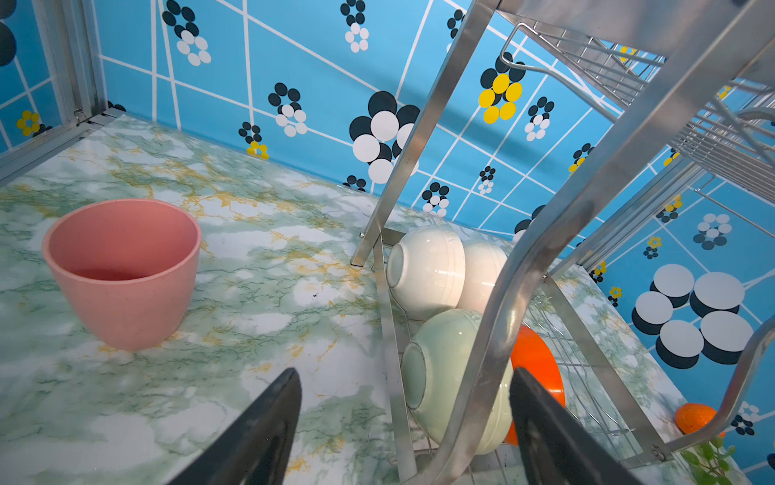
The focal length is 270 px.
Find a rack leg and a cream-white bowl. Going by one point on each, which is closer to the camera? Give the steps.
Rack leg: at (453, 74), depth ≈ 27.2 cm
Cream-white bowl: at (426, 261), depth ≈ 31.1 cm
Comparison: 27.2 < 31.1
Closer to the camera: rack leg
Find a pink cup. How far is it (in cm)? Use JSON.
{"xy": [122, 248], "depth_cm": 22.7}
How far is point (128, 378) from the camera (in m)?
0.222
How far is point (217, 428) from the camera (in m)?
0.225
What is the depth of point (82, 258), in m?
0.201
